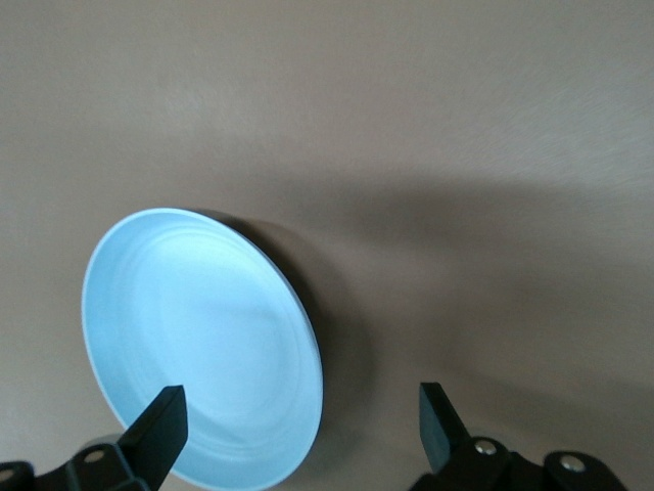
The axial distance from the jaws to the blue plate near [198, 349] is 12.5 cm.
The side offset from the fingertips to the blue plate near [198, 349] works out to 8.4 cm left.
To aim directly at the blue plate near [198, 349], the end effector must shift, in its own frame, down.
